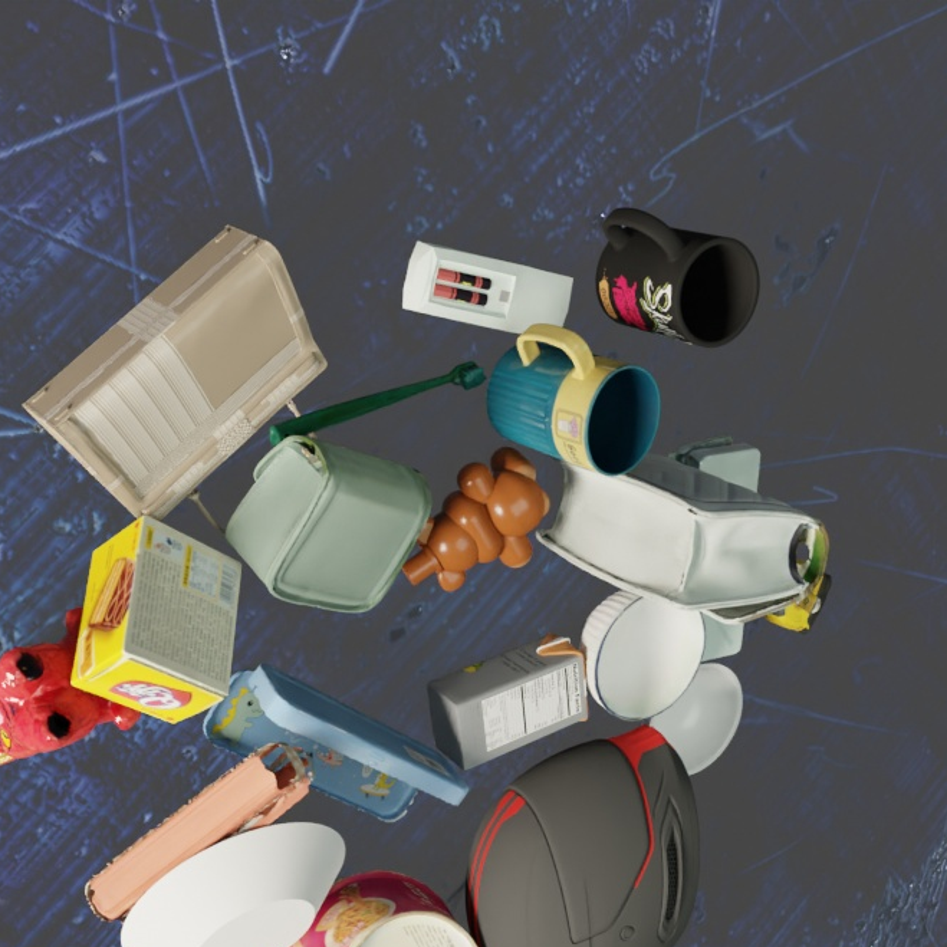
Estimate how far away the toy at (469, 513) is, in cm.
101.2
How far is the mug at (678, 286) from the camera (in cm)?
100.2
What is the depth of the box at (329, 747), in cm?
99.6
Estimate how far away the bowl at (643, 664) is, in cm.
112.6
